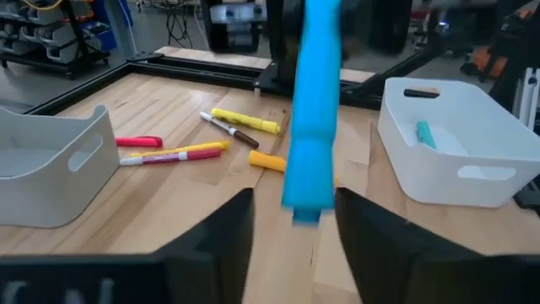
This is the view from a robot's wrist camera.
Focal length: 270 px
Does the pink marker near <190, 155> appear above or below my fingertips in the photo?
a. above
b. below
a
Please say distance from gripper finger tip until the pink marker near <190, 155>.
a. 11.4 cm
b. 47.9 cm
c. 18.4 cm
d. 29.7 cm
d
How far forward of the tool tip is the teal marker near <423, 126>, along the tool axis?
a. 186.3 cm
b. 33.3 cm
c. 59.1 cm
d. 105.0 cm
b
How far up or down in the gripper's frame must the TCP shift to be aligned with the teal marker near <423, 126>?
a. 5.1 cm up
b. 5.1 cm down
b
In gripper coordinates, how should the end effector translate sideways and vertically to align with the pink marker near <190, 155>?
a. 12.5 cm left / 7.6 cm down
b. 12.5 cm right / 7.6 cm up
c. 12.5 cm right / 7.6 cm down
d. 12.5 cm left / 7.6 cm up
a
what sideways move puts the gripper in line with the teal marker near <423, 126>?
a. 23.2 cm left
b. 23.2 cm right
b
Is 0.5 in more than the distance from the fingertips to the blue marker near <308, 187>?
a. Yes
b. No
b
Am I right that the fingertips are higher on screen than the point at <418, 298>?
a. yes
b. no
a
